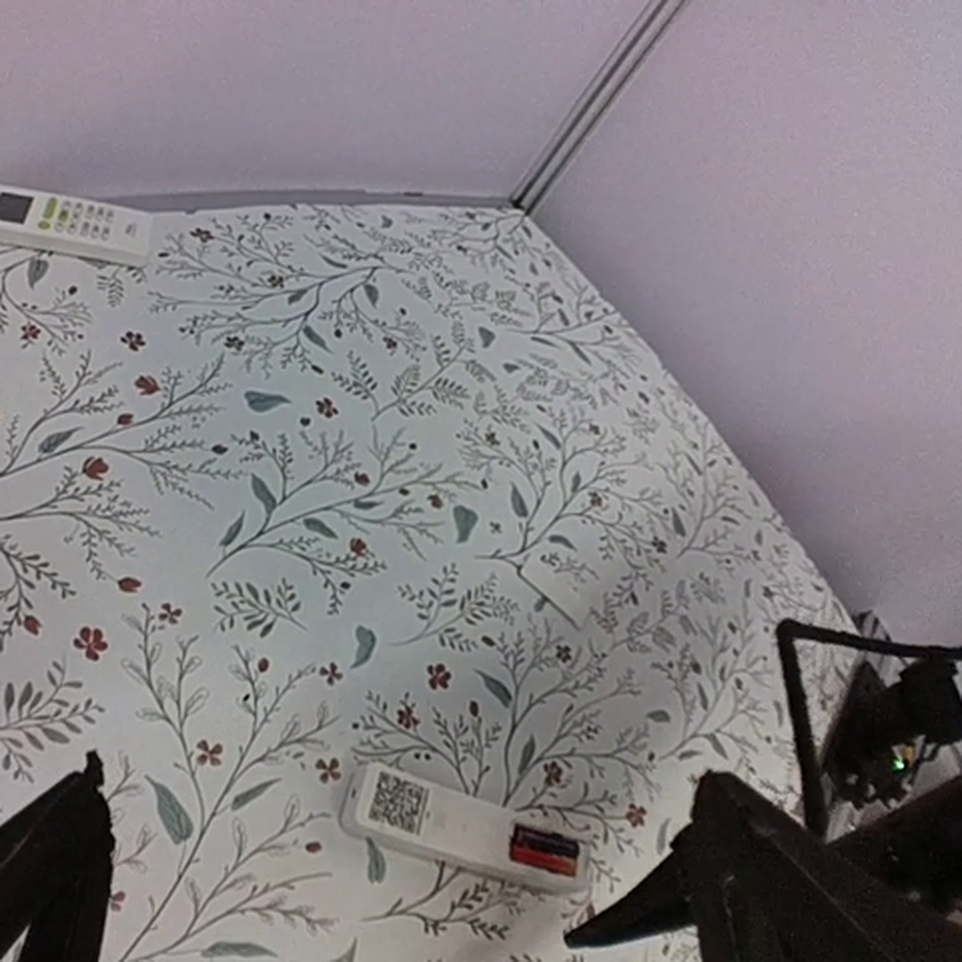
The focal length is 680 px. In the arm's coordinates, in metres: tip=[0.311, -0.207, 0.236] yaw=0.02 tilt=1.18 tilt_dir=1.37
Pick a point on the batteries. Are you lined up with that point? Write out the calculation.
Batteries: at (544, 852)
Where the gripper would land if it went straight down: (156, 884)
Gap right in the picture ≈ 0.200 m
Gap up in the picture ≈ 0.029 m
Picture right, in the arm's axes = (cos(yaw), sin(yaw)) = (cos(0.02), sin(0.02)) = (1.000, 0.020)
Picture up, in the arm's axes = (-sin(yaw), cos(yaw)) = (-0.020, 1.000)
Move = gap right × picture right + gap up × picture up = 0.200 × (1.000, 0.020) + 0.029 × (-0.020, 1.000) = (0.199, 0.033) m
New position = tip + move = (0.311, -0.207) + (0.199, 0.033) = (0.510, -0.174) m
Length of the move = √(0.199² + 0.033²) = 0.202 m
Lined up (within 0.02 m)? 0.202 ≥ 0.02, so no
